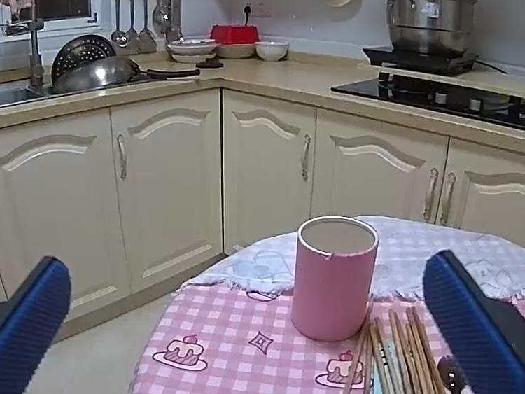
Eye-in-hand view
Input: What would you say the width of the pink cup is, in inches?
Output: Approx. 3.0 inches.
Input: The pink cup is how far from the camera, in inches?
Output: Approx. 14.9 inches.
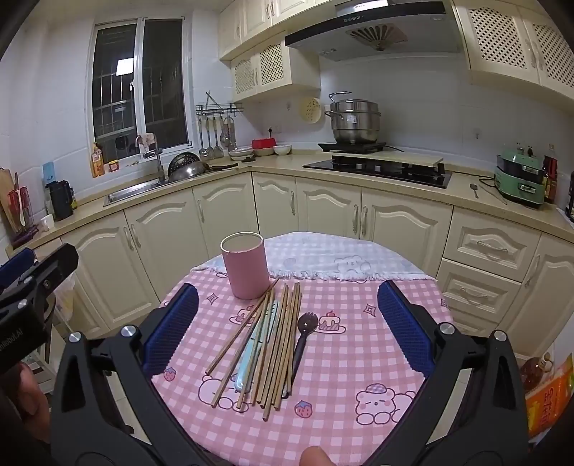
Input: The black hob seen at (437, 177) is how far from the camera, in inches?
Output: Approx. 34.0 inches.
